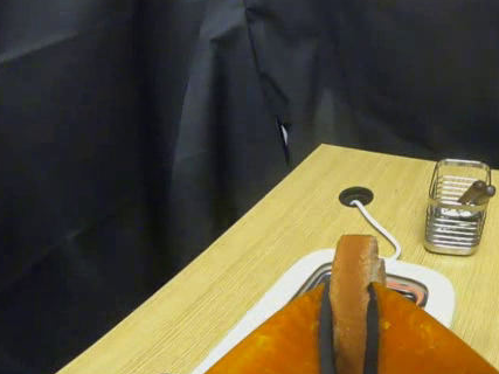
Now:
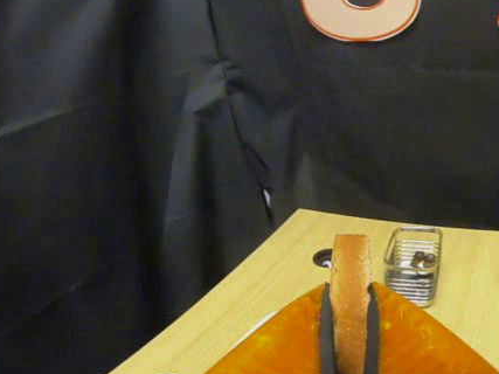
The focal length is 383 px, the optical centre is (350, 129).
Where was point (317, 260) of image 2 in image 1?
[343, 199]
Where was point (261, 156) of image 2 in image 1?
[280, 88]
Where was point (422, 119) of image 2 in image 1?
[461, 53]
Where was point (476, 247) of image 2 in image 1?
out of view
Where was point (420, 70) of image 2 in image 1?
out of view
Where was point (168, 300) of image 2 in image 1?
[176, 246]
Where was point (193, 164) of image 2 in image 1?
[208, 98]
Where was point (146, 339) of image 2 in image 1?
[148, 294]
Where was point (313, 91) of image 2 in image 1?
[342, 21]
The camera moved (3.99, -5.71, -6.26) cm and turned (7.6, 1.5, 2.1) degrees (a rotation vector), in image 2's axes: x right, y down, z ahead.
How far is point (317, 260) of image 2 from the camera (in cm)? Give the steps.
In image 1: (343, 199)
Lens distortion: too large to triangulate
Estimated depth ≈ 64.9 cm
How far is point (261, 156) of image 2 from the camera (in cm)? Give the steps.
In image 1: (280, 88)
Lens distortion: too large to triangulate
Estimated depth ≈ 101.1 cm
